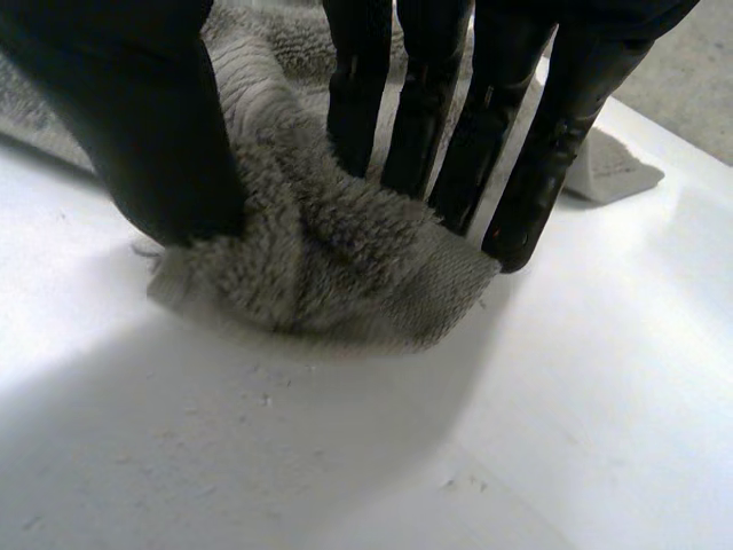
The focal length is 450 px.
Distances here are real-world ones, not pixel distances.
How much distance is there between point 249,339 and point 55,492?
0.144ft

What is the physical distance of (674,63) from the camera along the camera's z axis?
0.475m

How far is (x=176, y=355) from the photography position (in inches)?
3.71

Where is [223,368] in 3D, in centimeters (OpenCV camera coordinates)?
(-3.0, 2.1, 9.6)

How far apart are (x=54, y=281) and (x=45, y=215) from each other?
2.1 cm

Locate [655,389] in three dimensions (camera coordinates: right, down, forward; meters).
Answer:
(0.095, 0.038, 0.145)

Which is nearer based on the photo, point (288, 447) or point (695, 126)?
point (288, 447)

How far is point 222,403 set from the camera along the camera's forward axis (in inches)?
3.56

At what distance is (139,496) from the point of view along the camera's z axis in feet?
0.243

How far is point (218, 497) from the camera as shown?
3.07 inches

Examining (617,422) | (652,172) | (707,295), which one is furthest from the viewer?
(652,172)

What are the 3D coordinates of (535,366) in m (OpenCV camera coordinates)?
(0.051, 0.028, 0.132)

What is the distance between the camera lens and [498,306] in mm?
146

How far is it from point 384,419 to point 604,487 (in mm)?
59

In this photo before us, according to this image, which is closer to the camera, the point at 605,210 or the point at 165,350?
the point at 165,350

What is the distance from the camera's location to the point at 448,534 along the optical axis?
3.47 inches

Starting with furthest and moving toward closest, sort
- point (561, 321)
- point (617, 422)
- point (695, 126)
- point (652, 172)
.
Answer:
point (695, 126) → point (652, 172) → point (561, 321) → point (617, 422)

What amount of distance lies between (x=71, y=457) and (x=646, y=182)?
12.98 inches

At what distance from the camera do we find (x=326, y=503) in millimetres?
84

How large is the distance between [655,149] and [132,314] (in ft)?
1.462

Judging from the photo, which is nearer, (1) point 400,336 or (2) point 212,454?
(2) point 212,454

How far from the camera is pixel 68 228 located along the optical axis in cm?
10.7
